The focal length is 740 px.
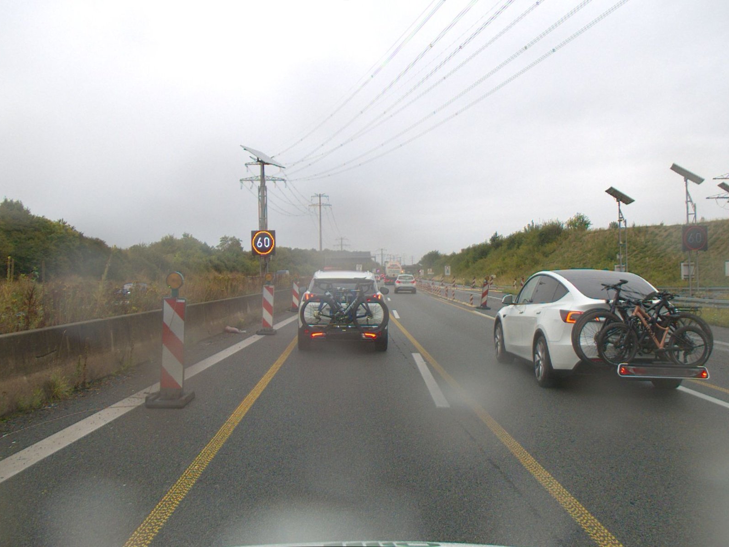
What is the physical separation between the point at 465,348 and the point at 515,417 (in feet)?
23.9

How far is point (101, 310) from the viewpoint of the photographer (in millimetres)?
12526

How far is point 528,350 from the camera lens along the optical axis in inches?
454

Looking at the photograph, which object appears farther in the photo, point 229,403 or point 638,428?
point 229,403

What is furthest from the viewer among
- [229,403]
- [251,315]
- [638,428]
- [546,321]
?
[251,315]

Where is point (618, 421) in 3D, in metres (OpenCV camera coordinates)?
(2.67, 1.49, 7.82)

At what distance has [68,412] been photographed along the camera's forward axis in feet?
26.2

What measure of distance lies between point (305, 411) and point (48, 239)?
72.1m

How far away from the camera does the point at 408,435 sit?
7.12 meters

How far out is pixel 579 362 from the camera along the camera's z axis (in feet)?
30.2

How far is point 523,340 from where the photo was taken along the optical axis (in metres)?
11.8

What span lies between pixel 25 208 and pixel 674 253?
6353 cm

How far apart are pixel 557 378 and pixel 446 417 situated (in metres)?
2.28

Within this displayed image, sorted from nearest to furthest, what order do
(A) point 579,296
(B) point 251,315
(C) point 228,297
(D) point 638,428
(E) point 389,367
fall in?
1. (D) point 638,428
2. (A) point 579,296
3. (E) point 389,367
4. (C) point 228,297
5. (B) point 251,315

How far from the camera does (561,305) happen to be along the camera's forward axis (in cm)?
1019

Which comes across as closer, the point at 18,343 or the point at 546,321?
the point at 18,343

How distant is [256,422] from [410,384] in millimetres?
3217

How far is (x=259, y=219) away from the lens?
34.7m

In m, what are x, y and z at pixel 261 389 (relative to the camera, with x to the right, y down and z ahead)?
(-1.37, 1.46, 9.76)

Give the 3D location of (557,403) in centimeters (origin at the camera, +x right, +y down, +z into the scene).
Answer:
(236, 152, 911)

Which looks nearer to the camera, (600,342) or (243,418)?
(243,418)

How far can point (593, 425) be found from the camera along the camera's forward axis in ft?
25.2

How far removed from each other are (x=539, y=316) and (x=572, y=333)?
1419mm
